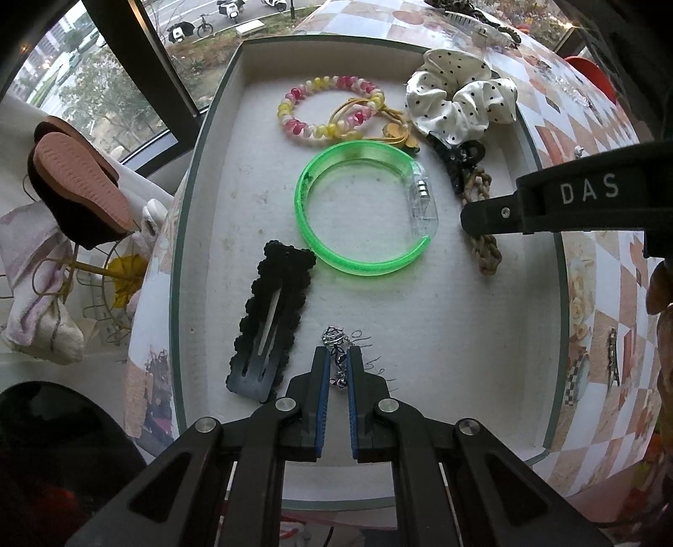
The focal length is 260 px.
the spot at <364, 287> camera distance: 5.3 inches
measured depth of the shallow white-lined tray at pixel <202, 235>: 4.9 inches
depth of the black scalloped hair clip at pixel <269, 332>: 4.9 inches
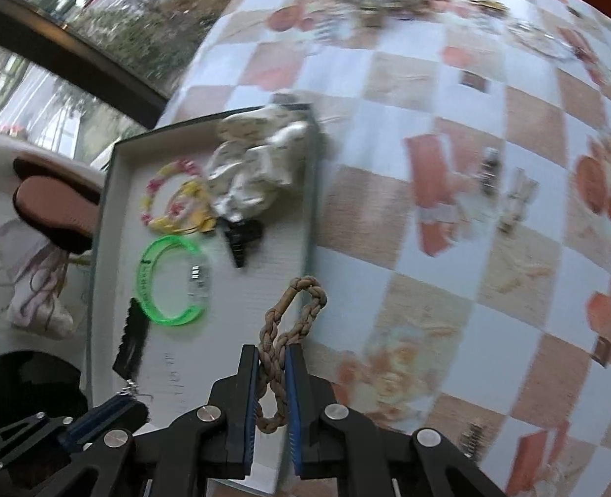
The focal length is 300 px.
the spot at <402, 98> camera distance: 8.9 inches
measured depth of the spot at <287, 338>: 4.8 inches
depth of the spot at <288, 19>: 10.8 inches
